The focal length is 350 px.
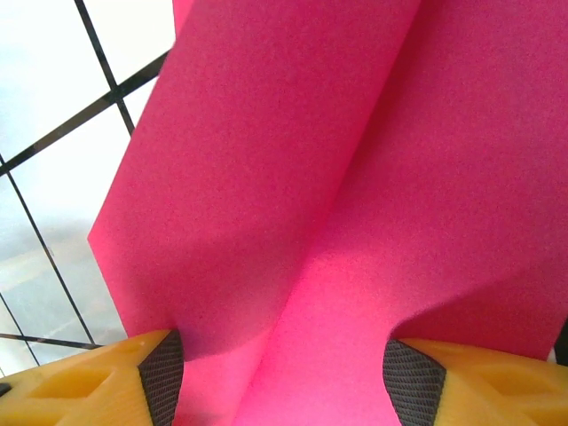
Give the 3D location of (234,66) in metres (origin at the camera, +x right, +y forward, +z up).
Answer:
(-0.010, 0.069, 0.030)

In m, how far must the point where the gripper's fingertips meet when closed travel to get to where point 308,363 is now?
0.008

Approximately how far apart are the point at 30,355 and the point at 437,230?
0.25 meters

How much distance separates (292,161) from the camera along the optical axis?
0.242ft

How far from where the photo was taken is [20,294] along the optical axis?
18.4cm

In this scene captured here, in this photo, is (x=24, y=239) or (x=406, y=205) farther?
(x=24, y=239)

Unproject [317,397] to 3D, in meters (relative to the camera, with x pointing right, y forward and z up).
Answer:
(0.010, 0.099, -0.051)

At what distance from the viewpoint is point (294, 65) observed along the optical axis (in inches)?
2.60

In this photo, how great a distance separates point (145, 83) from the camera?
0.09 metres

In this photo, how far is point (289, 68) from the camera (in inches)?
2.62

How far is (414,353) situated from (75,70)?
0.374 feet

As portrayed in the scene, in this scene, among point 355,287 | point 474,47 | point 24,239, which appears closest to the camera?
point 474,47

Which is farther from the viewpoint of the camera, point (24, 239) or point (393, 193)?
point (24, 239)

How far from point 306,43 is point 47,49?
3.24 inches

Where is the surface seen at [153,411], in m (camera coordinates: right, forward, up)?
(-0.028, 0.075, -0.042)

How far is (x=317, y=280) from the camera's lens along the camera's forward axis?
3.35 inches

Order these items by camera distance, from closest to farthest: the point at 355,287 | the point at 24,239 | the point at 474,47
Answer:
1. the point at 474,47
2. the point at 355,287
3. the point at 24,239

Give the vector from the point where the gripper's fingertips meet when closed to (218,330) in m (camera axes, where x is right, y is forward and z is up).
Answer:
(-0.020, 0.002, 0.004)

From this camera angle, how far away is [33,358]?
0.704 feet

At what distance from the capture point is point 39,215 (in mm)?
140

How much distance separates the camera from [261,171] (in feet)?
0.25

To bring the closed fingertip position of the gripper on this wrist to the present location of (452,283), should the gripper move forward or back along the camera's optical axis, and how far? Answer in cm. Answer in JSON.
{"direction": "back", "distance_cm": 2.0}

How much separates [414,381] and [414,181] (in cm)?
4.5

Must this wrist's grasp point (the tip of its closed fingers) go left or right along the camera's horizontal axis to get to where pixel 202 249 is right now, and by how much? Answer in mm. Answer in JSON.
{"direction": "left", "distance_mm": 22}

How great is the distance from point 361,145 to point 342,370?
0.06m

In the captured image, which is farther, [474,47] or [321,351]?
[321,351]
